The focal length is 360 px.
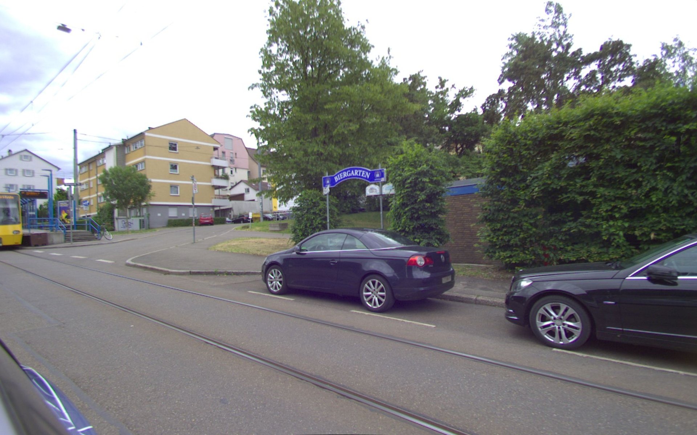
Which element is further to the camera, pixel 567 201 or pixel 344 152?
pixel 344 152

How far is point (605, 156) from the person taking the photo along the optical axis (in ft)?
24.3

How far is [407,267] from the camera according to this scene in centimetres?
588

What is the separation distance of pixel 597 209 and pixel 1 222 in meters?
28.5

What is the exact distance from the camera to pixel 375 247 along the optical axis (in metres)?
6.30

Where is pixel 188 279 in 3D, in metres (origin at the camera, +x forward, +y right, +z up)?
(10.27, -4.37, -1.74)

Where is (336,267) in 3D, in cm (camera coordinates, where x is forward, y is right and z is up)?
(658, -12, -91)

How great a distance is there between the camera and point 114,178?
32570 mm

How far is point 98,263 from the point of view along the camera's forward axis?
566 inches

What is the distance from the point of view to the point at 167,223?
150 feet

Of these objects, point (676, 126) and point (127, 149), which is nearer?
point (676, 126)

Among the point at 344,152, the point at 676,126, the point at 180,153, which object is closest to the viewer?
the point at 676,126

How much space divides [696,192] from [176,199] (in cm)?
4918

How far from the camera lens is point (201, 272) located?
1075 cm

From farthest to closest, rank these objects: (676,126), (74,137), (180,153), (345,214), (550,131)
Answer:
(180,153) → (74,137) → (345,214) → (550,131) → (676,126)

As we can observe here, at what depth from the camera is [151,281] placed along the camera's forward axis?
9.78 meters

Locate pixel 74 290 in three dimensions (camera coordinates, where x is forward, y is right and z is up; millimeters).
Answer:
(8419, -6252, -1688)

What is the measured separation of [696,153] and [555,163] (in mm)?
2187

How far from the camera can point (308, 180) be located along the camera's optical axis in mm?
14832

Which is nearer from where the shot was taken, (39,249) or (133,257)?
(133,257)

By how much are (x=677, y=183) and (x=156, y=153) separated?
4916 centimetres

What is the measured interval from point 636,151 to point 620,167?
77cm

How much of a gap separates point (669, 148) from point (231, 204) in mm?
60879
